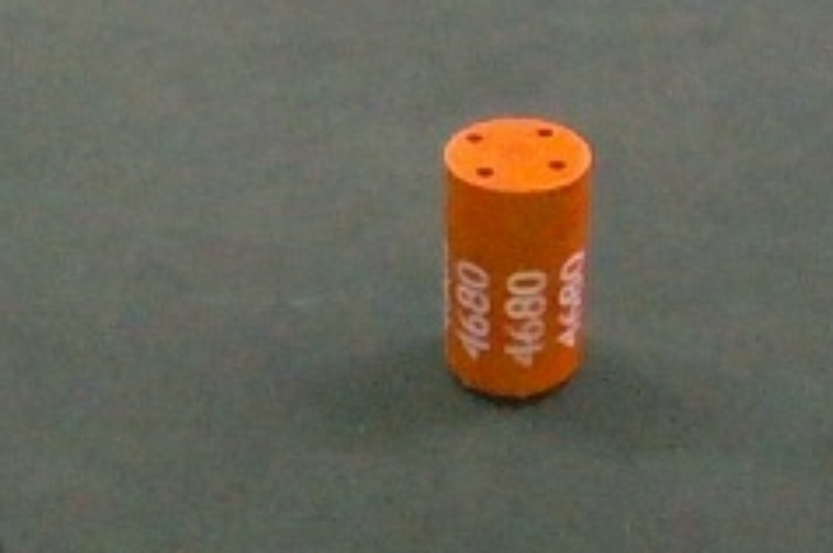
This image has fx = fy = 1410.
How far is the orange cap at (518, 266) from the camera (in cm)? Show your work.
Actual size ≈ 8.8 cm
Edge pixels: (518, 117), (518, 400)
Size in the image = 400 − 117 = 283 px
Depth = focal length × actual size / size in the image = 1410 × 8.8 / 283 = 43.8 cm
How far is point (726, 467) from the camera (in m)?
0.415
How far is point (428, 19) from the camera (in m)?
0.726
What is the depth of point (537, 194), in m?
0.406
